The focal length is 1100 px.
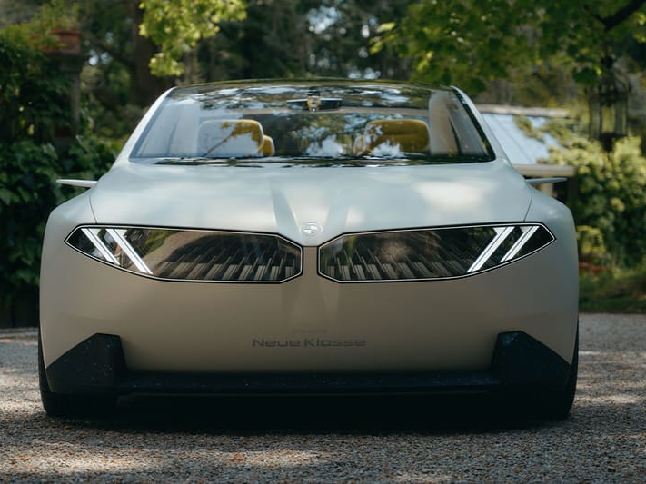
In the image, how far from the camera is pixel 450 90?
5376 mm

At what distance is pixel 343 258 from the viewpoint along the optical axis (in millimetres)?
3708

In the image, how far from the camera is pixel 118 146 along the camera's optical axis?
33.2 feet

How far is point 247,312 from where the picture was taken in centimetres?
372

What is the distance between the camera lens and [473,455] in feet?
11.6

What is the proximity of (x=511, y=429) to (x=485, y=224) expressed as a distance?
814mm

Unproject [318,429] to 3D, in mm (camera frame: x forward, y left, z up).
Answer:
(4125, 17, -700)

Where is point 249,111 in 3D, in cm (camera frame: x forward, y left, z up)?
(501, 33, 59)

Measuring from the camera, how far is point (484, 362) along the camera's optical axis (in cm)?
386

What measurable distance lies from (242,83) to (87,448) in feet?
7.75

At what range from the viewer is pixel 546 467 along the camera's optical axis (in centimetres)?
336

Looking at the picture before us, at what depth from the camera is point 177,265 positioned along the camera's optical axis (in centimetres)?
374

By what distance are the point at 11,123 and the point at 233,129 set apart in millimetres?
5434

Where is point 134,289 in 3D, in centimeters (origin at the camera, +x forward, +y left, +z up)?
(375, 64, -16)

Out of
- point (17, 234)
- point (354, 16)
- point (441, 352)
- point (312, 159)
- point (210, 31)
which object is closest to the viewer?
point (441, 352)

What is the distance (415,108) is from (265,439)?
1.89 metres

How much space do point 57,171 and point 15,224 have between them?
676mm

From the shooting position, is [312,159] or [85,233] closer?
[85,233]

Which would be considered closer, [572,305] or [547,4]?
[572,305]

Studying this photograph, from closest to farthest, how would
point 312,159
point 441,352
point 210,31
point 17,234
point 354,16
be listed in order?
point 441,352
point 312,159
point 17,234
point 210,31
point 354,16

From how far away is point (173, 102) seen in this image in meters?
5.16

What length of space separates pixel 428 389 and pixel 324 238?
25.2 inches

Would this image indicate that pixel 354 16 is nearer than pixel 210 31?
No
